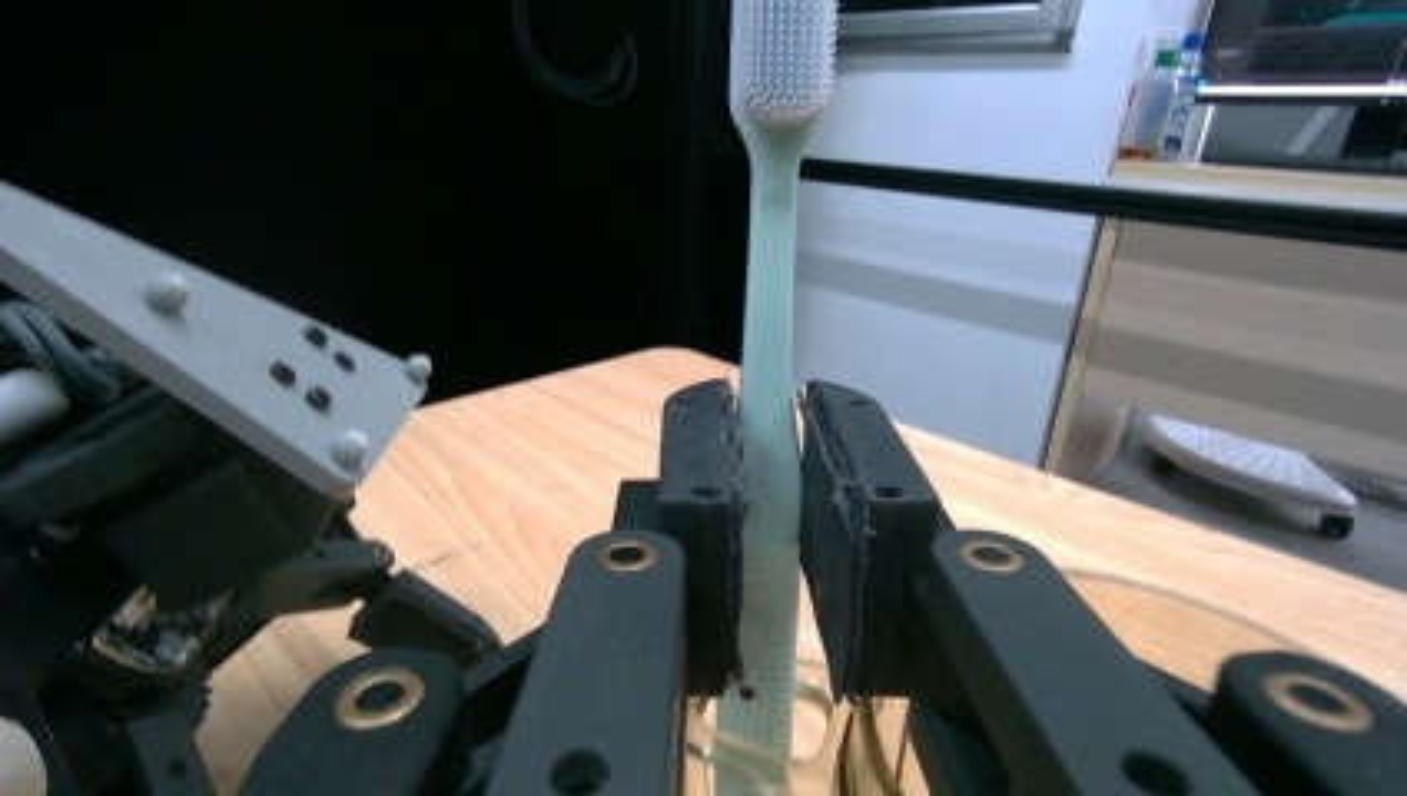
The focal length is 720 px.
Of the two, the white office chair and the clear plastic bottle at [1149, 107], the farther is the white office chair.
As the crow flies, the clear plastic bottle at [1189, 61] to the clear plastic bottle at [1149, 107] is 17.6cm.
